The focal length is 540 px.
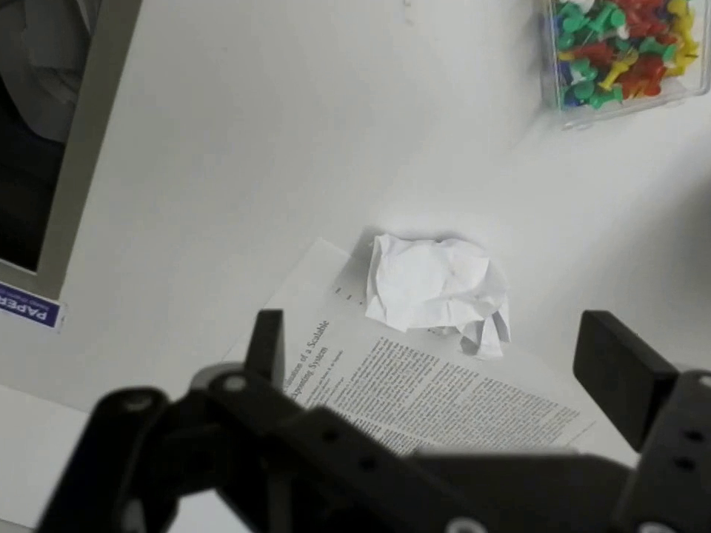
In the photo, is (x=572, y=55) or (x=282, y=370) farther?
(x=572, y=55)

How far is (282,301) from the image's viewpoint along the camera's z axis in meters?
0.373

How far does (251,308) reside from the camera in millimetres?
377

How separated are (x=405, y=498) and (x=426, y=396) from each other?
14.31 inches

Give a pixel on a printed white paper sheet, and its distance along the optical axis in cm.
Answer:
[462, 400], 43.1 cm

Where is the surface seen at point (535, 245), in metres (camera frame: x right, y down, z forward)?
(0.111, -0.013, 0.344)

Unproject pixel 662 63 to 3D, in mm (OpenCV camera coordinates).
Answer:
(145, -96, 267)

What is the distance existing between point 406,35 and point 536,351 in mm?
241

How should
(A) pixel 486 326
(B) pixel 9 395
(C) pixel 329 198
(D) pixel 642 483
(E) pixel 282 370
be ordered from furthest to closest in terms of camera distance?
(B) pixel 9 395, (A) pixel 486 326, (C) pixel 329 198, (E) pixel 282 370, (D) pixel 642 483

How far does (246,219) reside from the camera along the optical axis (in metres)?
0.334

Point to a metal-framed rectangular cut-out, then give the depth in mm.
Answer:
[86,140], 304 mm

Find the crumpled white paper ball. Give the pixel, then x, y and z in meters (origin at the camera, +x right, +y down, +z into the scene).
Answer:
(436, 284), at (0.053, 0.012, 0.360)

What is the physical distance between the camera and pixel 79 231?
34.1 cm

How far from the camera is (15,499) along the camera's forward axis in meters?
0.539

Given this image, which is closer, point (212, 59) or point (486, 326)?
point (212, 59)

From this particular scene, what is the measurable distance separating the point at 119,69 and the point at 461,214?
0.680ft

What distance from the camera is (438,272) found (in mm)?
353

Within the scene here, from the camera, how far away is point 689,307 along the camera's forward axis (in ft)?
1.217

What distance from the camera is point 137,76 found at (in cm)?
28.2

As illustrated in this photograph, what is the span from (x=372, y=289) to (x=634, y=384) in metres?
0.234
